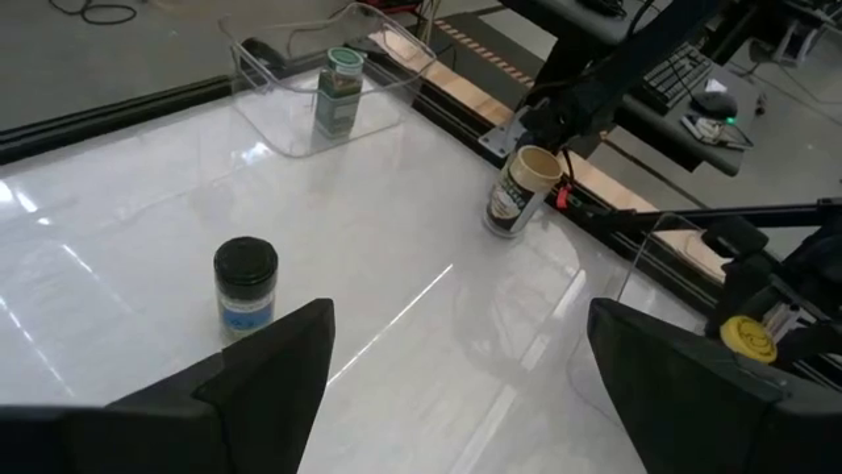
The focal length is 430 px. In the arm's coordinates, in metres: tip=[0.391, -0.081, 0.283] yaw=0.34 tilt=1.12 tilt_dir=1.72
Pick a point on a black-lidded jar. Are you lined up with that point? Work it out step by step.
Black-lidded jar: at (246, 279)
Where the gripper would land if it went straight down: below the image
Offset right in the image ≈ -0.077 m
Offset up in the image ≈ 0.123 m
Image right, in the arm's axes = (cos(yaw), sin(yaw)) = (cos(0.34), sin(0.34)) = (0.943, 0.333)
Image up, in the arm's axes = (-sin(yaw), cos(yaw)) = (-0.333, 0.943)
Move = offset right × image right + offset up × image up = -0.077 × (0.943, 0.333) + 0.123 × (-0.333, 0.943) = (-0.114, 0.090) m
Goal = tip + move = (0.391, -0.081) + (-0.114, 0.090) = (0.277, 0.009) m
Length of the move = √((-0.114)² + 0.090²) = 0.145 m
Lined up (within 0.02 m)? 0.145 ≥ 0.02, so no
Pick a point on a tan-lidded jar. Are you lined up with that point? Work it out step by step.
Tan-lidded jar: at (519, 188)
Where the gripper would land if it went straight down: below the image
Offset right in the image ≈ 0.184 m
Offset up in the image ≈ 0.333 m
Image right, in the arm's axes = (cos(yaw), sin(yaw)) = (cos(0.34), sin(0.34)) = (0.943, 0.333)
Image up, in the arm's axes = (-sin(yaw), cos(yaw)) = (-0.333, 0.943)
Move = offset right × image right + offset up × image up = 0.184 × (0.943, 0.333) + 0.333 × (-0.333, 0.943) = (0.063, 0.375) m
Goal = tip + move = (0.391, -0.081) + (0.063, 0.375) = (0.454, 0.294) m
Length of the move = √(0.063² + 0.375²) = 0.380 m
Lined up (within 0.02 m)? 0.380 ≥ 0.02, so no
